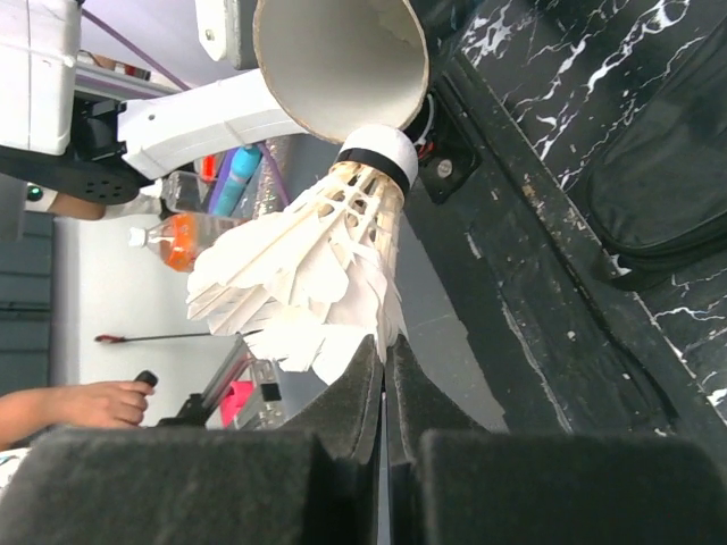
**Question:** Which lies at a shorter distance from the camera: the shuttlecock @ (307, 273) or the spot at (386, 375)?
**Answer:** The spot at (386, 375)

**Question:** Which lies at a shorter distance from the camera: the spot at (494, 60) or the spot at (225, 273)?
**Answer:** The spot at (225, 273)

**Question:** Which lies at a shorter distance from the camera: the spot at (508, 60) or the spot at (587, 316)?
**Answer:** The spot at (587, 316)

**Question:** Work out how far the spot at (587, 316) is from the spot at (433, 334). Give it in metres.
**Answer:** 0.172 meters

